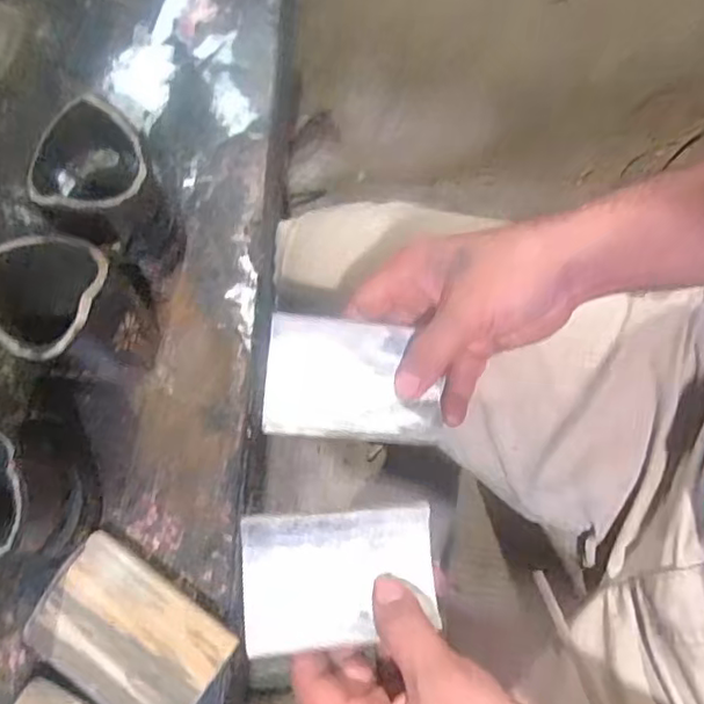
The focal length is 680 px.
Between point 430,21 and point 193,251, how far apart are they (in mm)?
734

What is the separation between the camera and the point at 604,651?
438mm

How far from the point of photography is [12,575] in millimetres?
385

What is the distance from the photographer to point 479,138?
1.09 m

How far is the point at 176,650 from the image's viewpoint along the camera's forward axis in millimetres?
355

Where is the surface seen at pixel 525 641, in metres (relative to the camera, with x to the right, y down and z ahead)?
(0.222, 0.370, 0.870)

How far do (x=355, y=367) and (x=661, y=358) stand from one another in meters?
0.20

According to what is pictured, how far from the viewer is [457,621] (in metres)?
0.89

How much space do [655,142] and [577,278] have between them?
0.88m

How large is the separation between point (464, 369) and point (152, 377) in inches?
7.59

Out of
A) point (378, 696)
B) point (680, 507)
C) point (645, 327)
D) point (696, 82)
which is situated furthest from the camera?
point (696, 82)

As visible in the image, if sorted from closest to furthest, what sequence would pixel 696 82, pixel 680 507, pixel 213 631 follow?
pixel 213 631 < pixel 680 507 < pixel 696 82

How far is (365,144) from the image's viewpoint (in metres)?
1.07

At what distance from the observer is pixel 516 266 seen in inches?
13.73

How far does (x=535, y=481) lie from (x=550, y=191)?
2.466 feet

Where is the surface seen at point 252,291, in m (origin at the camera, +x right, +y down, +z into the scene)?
(-0.065, -0.039, 0.443)

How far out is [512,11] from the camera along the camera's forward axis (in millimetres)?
1028

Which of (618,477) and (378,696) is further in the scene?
(618,477)

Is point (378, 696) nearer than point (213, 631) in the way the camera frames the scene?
Yes

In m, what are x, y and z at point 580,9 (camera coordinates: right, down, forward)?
(0.344, -0.515, 1.045)

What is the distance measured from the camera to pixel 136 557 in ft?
1.26

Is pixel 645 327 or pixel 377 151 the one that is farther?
pixel 377 151

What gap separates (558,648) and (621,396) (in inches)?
6.90
